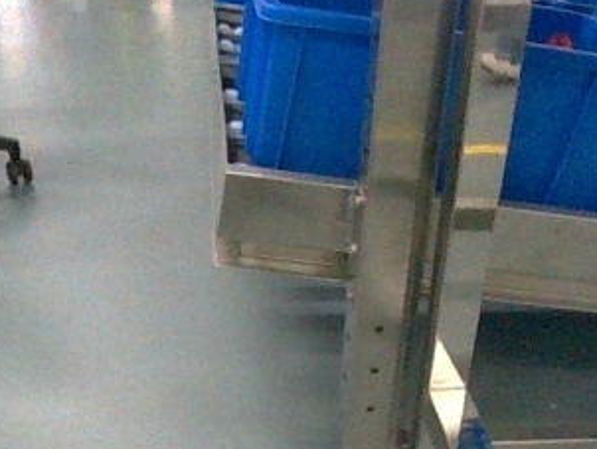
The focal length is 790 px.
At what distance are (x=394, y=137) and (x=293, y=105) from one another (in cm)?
12.8

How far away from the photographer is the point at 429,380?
759 millimetres

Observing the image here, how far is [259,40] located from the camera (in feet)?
2.666

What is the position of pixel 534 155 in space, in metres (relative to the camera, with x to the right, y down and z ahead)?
(0.241, -0.069, 0.856)

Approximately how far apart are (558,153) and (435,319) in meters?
0.242

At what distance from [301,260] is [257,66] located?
203 millimetres

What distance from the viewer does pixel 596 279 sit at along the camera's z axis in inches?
34.39

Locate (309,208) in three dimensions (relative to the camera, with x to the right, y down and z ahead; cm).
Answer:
(0.9, -1.4, 81.2)

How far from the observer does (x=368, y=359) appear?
2.690 ft

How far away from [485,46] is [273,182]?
9.85 inches

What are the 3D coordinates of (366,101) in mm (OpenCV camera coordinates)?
(59, -108, 737)

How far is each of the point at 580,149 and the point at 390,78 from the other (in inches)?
10.55

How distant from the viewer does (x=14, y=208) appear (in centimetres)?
163.1

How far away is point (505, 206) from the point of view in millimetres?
824

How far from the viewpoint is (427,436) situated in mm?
794

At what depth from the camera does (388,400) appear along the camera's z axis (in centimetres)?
84.0

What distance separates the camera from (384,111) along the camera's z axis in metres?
0.716
